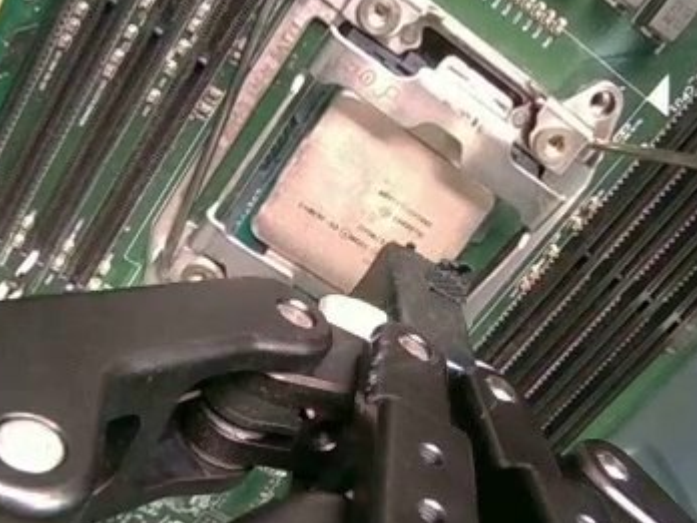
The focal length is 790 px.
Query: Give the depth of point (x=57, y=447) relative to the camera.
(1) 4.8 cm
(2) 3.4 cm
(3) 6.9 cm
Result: 3
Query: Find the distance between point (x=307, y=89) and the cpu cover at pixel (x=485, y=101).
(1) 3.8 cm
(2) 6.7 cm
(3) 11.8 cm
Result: 1
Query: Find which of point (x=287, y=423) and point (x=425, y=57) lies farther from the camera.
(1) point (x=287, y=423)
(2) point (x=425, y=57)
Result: 2
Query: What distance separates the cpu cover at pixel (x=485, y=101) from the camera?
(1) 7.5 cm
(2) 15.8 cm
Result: 2
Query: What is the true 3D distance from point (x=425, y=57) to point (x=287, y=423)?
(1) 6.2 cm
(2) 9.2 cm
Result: 2
